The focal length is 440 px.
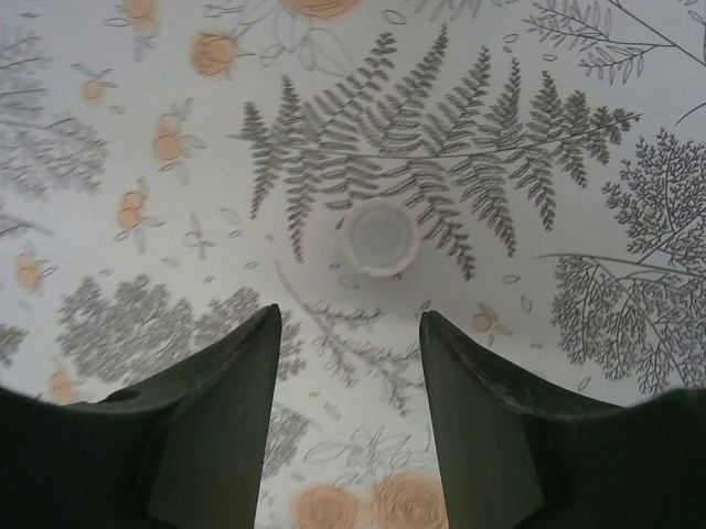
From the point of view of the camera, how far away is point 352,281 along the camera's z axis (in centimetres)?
18.7

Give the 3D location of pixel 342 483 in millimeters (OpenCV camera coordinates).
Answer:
(-6, 102, 199)

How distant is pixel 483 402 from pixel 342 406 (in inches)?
5.04

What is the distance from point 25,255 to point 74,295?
0.031 metres

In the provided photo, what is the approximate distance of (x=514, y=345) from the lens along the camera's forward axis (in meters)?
0.182

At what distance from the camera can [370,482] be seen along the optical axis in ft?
0.646

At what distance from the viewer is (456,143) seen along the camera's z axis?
175mm

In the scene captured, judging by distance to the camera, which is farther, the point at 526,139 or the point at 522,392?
the point at 526,139

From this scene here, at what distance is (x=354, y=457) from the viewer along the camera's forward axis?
196mm

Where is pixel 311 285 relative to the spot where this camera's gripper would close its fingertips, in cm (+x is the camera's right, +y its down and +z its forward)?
(-1.7, -0.9, 4.0)

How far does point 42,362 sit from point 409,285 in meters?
0.183

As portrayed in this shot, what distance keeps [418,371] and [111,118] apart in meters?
0.176

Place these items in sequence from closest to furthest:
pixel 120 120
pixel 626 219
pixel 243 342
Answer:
pixel 243 342
pixel 626 219
pixel 120 120

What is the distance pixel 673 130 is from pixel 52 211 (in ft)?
0.877

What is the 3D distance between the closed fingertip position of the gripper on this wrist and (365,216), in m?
0.047

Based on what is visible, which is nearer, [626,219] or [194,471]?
[194,471]

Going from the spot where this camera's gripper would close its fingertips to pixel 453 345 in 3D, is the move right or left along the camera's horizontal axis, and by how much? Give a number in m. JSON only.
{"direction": "right", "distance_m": 0.026}

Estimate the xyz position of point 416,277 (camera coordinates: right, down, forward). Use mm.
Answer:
(26, 6, 184)

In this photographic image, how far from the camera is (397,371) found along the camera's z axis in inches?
7.45

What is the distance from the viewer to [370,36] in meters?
0.174

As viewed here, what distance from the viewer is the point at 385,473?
19.5cm

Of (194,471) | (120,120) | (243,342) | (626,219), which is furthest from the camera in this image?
(120,120)

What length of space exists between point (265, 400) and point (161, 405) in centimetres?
5.8

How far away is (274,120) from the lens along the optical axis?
0.601ft

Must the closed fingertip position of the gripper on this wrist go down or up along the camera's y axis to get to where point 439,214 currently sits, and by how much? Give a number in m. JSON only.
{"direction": "up", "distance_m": 0.039}

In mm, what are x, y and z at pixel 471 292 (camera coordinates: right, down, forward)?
(49, 12, 181)
